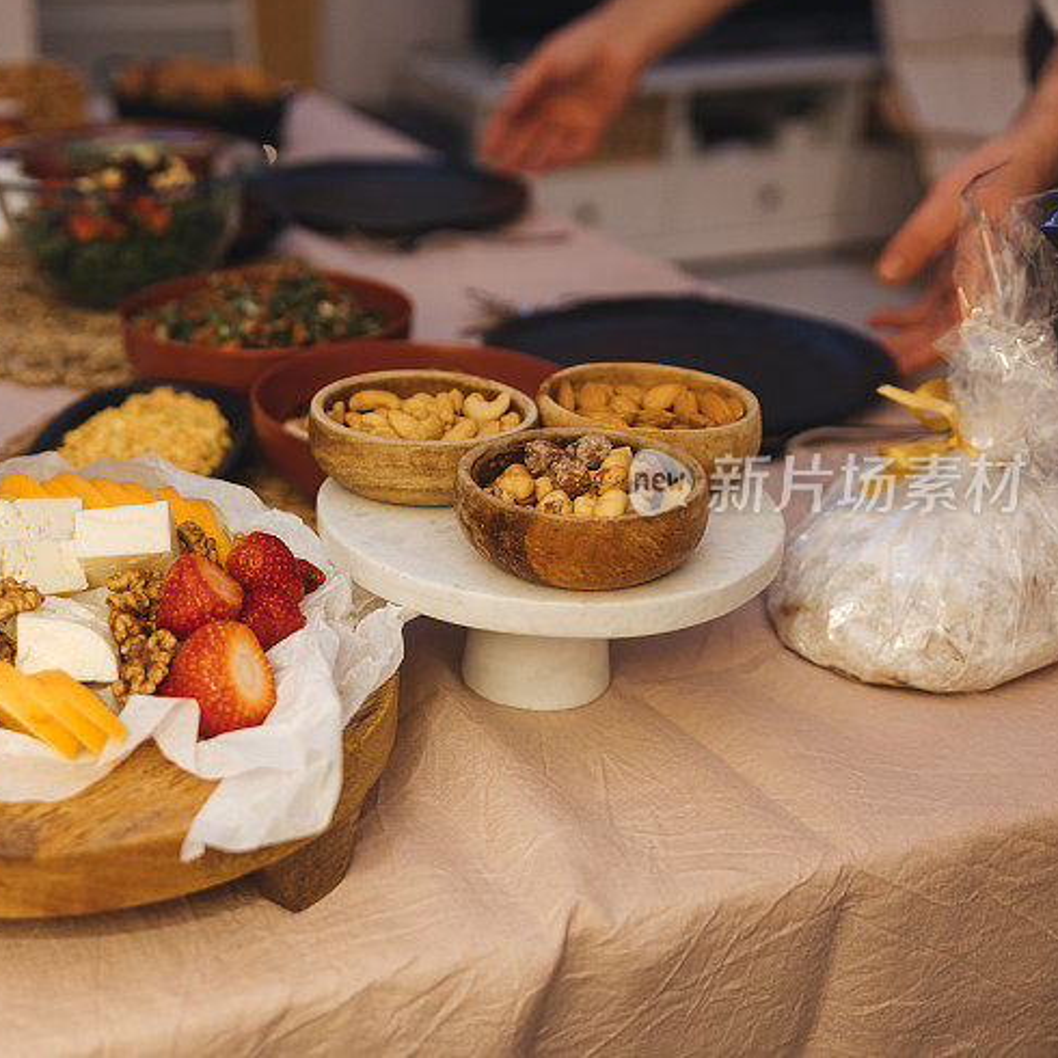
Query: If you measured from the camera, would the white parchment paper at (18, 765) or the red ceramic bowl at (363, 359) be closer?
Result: the white parchment paper
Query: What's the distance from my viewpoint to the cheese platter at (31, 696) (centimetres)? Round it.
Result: 91 cm
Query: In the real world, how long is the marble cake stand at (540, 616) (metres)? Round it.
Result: 0.20 m
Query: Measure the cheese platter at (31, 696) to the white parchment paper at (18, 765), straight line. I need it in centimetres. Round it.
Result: 3 cm
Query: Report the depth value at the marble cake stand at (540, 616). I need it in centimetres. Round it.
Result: 96 cm
